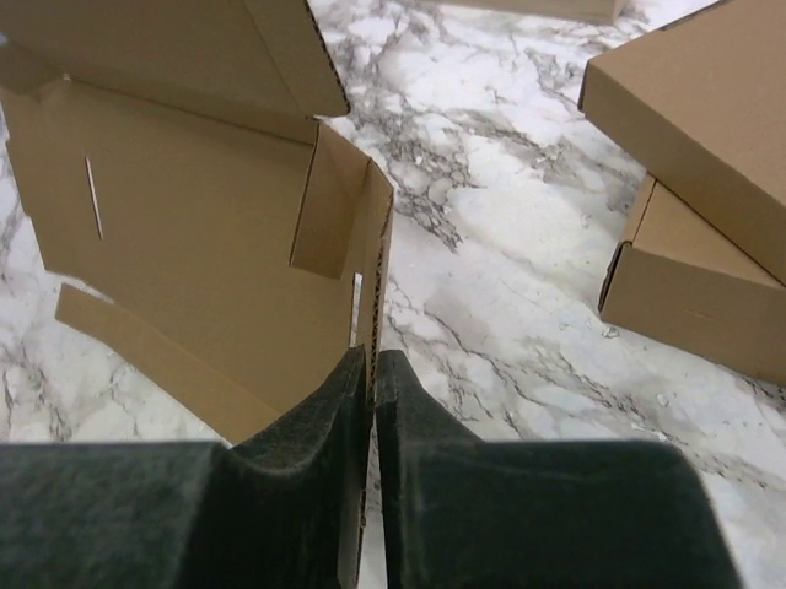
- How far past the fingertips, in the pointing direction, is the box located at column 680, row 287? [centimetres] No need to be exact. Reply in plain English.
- Only counting the approach direction, the box located at column 680, row 287 is forward of the fingertip plane by 6 cm.
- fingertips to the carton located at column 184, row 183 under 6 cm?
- no
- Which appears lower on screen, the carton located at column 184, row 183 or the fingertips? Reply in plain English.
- The fingertips are lower in the picture.
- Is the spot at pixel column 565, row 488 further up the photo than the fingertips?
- No.
